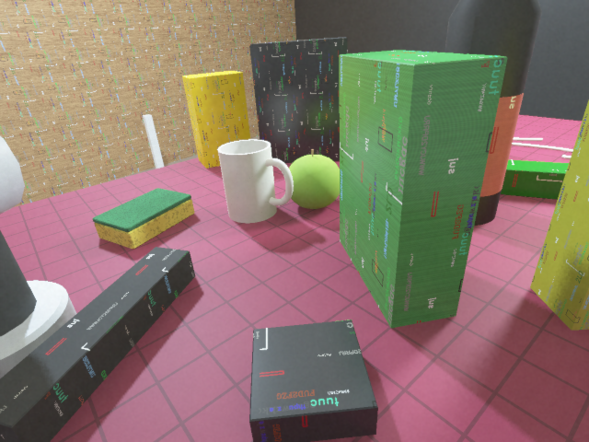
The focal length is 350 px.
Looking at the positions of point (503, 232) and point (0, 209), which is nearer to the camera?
point (0, 209)

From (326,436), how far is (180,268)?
212mm

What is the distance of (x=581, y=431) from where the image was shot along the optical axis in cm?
21.8

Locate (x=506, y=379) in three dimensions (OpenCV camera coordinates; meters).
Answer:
(0.152, 0.114, 0.253)

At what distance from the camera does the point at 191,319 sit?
328 millimetres

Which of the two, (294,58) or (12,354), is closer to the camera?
(12,354)

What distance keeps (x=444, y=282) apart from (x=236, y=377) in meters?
0.182

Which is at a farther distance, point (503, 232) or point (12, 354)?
point (503, 232)

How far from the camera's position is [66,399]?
0.795ft

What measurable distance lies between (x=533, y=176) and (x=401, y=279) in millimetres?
346

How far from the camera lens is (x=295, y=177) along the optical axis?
48.0cm

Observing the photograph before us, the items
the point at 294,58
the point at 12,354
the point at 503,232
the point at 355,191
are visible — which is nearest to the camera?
the point at 12,354

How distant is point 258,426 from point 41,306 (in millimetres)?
222

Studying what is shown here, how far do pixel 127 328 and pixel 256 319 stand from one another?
4.25 inches

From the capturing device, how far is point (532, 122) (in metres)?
0.866

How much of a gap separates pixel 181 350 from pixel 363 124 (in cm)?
24.4

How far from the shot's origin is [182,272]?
1.189 feet

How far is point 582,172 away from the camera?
0.267m

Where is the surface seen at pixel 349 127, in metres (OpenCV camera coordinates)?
(0.052, -0.089, 0.337)

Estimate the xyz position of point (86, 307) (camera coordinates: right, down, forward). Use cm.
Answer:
(-17.6, 7.3, 30.0)

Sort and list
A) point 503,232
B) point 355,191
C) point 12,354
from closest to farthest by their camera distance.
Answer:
point 12,354 < point 355,191 < point 503,232

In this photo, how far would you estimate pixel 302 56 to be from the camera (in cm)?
61.7

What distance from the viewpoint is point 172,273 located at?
346 millimetres
